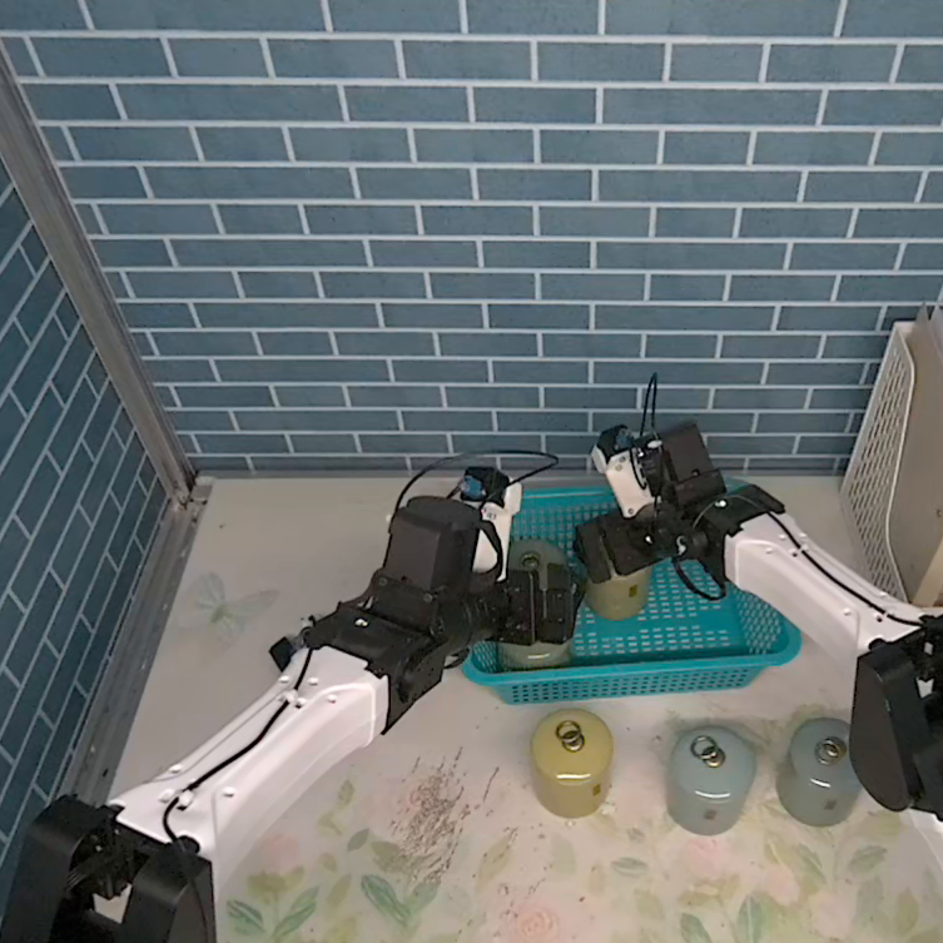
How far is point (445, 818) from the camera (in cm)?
92.9
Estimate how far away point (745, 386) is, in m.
1.16
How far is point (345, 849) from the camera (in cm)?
91.3
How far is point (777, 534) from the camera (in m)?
0.77
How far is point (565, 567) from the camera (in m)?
0.77
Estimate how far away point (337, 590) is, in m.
1.12
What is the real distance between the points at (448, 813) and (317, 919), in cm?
15.5
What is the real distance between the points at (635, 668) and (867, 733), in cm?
32.1
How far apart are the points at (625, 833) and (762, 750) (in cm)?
17.4
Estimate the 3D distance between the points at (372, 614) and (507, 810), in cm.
35.2
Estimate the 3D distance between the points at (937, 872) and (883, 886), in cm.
24.7
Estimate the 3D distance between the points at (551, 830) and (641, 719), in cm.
15.9
